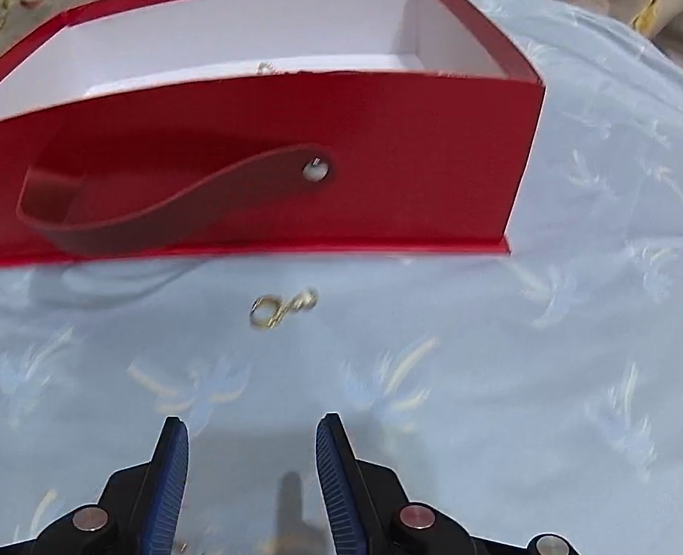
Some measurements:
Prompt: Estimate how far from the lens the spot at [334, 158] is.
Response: 18.9 cm

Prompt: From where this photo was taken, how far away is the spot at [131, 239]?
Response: 17.5 cm

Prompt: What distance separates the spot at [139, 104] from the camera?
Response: 16.3 cm

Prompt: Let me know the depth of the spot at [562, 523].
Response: 13.6 cm

